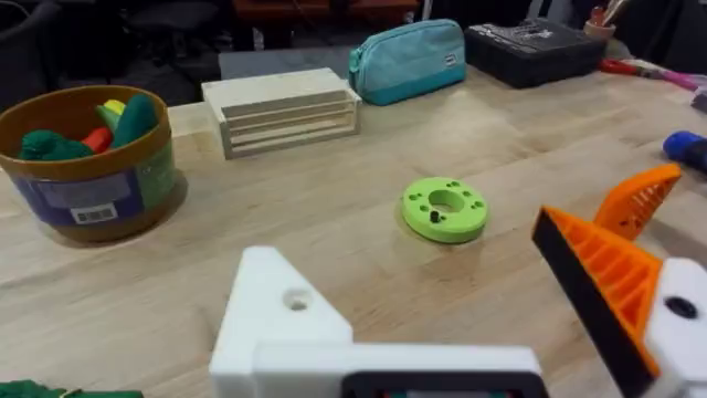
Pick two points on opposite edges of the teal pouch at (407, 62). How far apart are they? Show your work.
Actual size ≈ 10.5 cm
Opposite edges: (397, 27), (416, 94)
Apparent size = √((416 − 397)² + (94 − 27)²) = 70 px
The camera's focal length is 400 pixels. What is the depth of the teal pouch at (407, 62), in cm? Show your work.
Depth = focal length × actual size / apparent size = 400 × 10.5 / 70 = 60.0 cm
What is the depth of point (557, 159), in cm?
53.7
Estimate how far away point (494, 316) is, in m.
0.34
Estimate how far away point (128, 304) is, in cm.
32.7
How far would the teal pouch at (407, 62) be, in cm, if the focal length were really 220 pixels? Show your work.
Depth = focal length × actual size / apparent size = 220 × 10.5 / 70 = 33.0 cm
